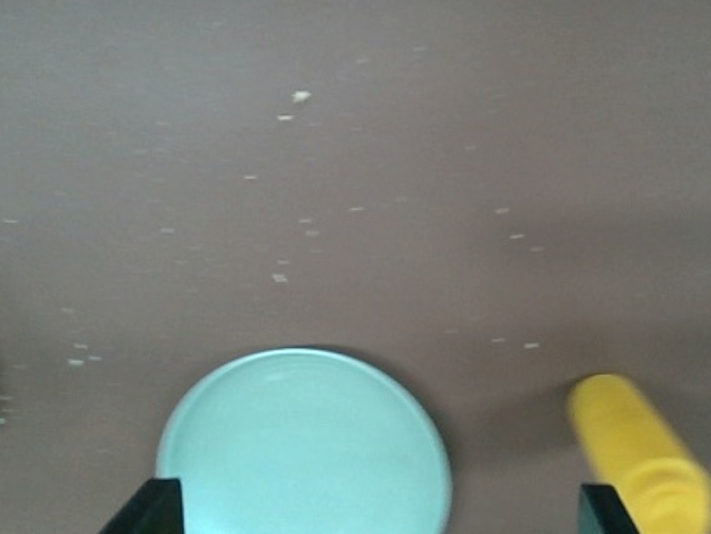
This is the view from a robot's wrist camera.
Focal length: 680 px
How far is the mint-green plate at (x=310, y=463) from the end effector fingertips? It's 34.4 cm.
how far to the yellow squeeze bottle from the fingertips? Around 23.5 cm to the yellow squeeze bottle.
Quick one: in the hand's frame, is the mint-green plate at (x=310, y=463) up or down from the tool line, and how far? It's 12.9 cm down.
